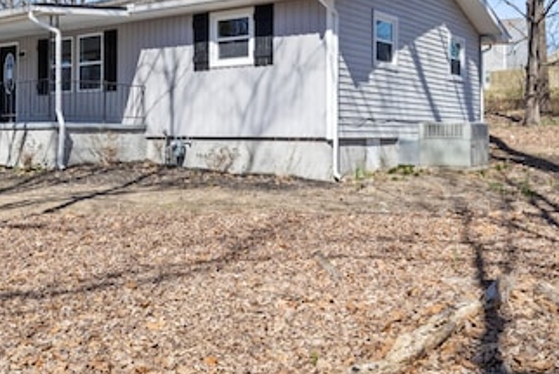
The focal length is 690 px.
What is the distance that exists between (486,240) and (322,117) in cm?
467

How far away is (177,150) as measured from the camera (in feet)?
38.9

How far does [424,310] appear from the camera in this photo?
437cm

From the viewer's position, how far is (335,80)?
10.3m

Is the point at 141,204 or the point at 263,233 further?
the point at 141,204

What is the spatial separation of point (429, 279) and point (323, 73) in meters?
5.88

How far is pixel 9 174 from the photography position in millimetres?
11015

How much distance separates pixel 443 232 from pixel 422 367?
3073mm

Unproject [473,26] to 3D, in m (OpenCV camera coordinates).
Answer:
(4.27, -3.59, 15.83)

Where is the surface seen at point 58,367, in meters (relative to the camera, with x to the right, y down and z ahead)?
(-1.17, 0.95, 3.58)

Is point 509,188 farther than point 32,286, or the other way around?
point 509,188

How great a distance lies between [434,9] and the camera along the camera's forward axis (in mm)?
13708

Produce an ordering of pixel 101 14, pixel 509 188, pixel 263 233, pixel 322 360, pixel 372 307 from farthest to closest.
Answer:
pixel 101 14
pixel 509 188
pixel 263 233
pixel 372 307
pixel 322 360

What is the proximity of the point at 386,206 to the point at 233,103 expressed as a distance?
12.8ft

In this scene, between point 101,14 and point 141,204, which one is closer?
point 141,204

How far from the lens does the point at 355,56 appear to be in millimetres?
11050

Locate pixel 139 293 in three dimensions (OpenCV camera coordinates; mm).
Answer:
(-964, 727, 4701)

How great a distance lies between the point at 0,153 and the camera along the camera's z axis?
12.1 m

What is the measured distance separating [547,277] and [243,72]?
694 centimetres

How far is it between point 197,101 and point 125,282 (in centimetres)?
704

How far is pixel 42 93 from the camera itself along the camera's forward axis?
1382cm

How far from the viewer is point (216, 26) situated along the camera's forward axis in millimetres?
11320

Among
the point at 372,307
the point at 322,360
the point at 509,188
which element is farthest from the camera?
the point at 509,188
